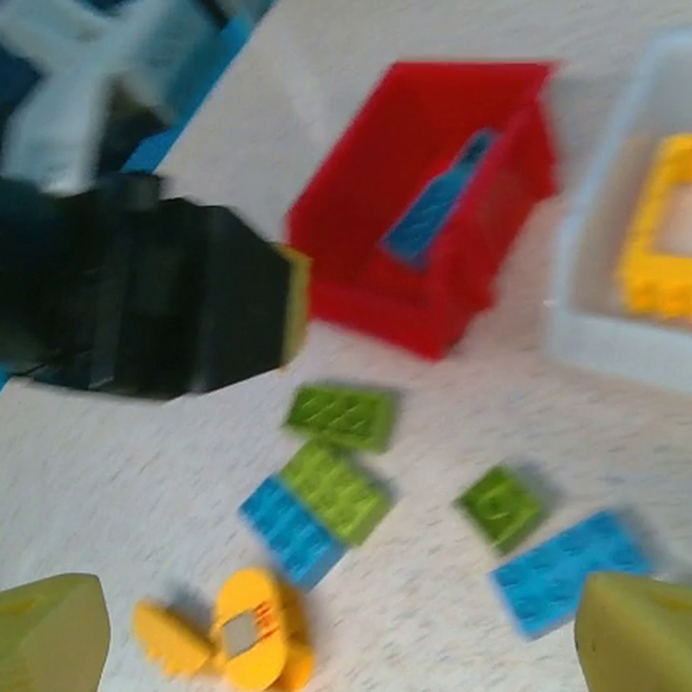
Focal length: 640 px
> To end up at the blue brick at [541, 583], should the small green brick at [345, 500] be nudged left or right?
right
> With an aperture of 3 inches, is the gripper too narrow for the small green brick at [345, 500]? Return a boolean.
false
